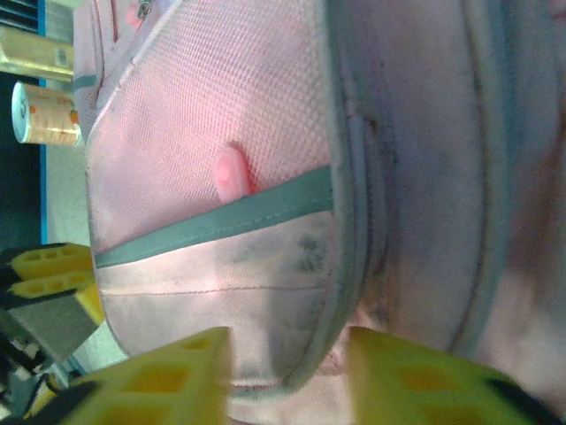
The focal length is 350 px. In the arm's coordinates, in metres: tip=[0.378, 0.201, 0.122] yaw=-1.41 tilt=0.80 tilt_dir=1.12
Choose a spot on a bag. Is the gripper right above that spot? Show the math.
Bag: pixel (321, 232)
Spot straight below the gripper: (306, 336)
Offset right in the picture ~ 0.004 m
Offset up in the picture ~ 0.030 m
Picture right, in the arm's axes = (cos(yaw), sin(yaw)) = (cos(-1.41), sin(-1.41)) = (0.160, -0.987)
Picture up, in the arm's axes = (-sin(yaw), cos(yaw)) = (0.987, 0.160)
Move = offset right * picture right + offset up * picture up = 0.004 * (0.160, -0.987) + 0.030 * (0.987, 0.160) = (0.030, 0.001) m
Target = tip + move = (0.378, 0.201) + (0.030, 0.001) = (0.408, 0.202) m
Distance to move = sqrt(0.030**2 + 0.001**2) = 0.030 m
Lined up (within 0.02 m)? 0.030 >= 0.02, so no
